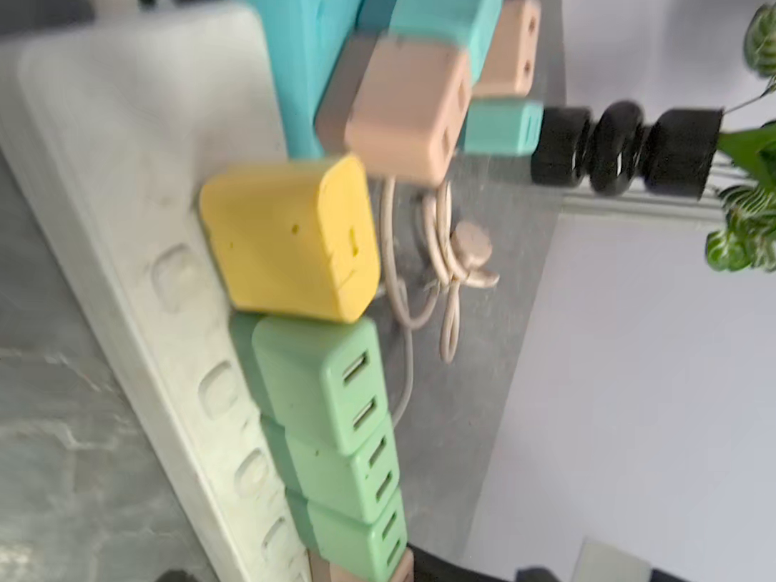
Input: Counting sideways only, which of the yellow plug or the white power strip sits farther from the right side of the frame?
Output: The white power strip
Input: Where would the white power strip land, top or bottom, once the image is given a quarter-turn counterclockwise?
Output: Bottom
Input: In a y-up frame laid over the photo, is the y component of the offset vector from the yellow plug toward the white power strip positive or negative?
Output: Positive
